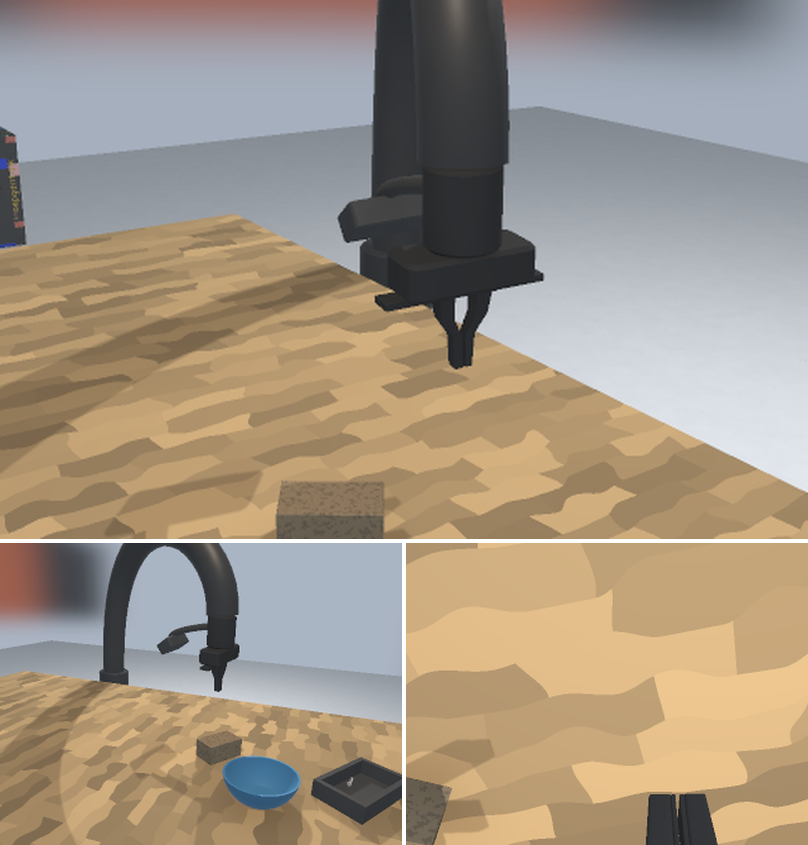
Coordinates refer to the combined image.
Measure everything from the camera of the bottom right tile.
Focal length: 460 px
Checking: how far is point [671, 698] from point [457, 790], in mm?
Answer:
112
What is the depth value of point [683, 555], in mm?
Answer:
154
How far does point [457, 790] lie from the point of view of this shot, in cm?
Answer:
22.4
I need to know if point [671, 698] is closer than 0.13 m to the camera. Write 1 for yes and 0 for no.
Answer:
0
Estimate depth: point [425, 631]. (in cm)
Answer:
17.3
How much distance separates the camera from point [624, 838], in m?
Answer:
0.248
